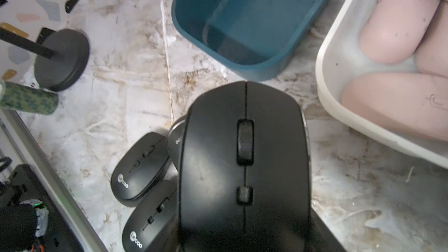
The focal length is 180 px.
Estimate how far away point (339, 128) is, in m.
0.213
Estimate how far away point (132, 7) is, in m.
0.333
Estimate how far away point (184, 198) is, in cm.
6.8
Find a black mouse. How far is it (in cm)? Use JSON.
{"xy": [142, 167], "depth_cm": 23.2}
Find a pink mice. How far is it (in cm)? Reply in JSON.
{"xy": [420, 105], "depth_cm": 16.5}
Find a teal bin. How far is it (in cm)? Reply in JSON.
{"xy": [249, 0], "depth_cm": 27.2}
